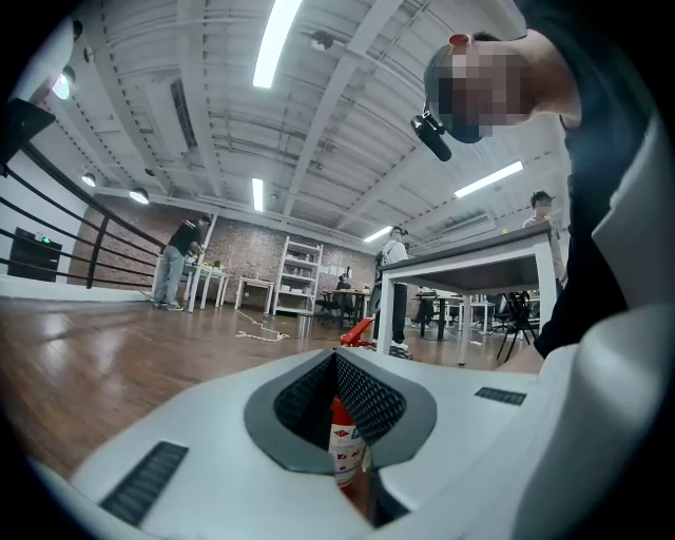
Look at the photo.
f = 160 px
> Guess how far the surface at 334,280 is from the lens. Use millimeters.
approximately 5085 millimeters
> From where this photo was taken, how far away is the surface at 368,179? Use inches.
approximately 119.3 inches
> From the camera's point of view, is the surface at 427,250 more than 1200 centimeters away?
no
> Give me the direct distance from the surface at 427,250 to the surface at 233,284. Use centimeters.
approximately 647.8 centimeters
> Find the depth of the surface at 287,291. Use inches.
approximately 152.4 inches
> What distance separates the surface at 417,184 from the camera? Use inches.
approximately 114.2 inches
